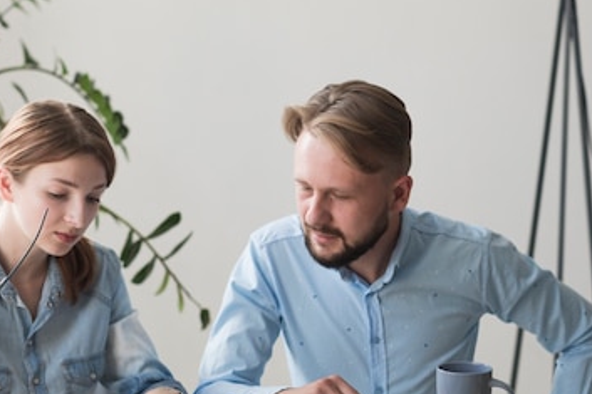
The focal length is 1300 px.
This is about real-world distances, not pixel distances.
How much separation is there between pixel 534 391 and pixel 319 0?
4.40 feet

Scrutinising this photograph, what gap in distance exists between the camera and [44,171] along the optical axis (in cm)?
185

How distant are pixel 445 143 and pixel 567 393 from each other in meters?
1.81

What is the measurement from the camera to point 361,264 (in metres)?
2.12

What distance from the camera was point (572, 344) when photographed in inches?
84.4

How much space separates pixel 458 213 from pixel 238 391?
2.09m

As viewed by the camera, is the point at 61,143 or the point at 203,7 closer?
the point at 61,143

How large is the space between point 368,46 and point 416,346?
5.94 feet

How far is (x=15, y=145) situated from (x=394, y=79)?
2093 millimetres

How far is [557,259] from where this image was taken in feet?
12.5

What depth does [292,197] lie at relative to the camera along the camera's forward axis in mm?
3832

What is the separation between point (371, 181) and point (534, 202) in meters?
1.92

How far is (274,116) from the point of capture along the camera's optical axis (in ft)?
12.5

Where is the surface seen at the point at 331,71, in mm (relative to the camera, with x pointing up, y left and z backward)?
(368, -103, -3816)

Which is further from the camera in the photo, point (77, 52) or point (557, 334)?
point (77, 52)

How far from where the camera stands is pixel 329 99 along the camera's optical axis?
2.05m

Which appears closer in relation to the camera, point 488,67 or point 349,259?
point 349,259

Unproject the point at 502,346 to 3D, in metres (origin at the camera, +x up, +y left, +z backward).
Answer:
(-0.45, -0.62, -3.94)

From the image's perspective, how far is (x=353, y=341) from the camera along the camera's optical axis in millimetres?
2151

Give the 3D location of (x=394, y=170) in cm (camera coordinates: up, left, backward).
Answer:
(4, -15, -204)

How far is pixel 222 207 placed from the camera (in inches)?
151
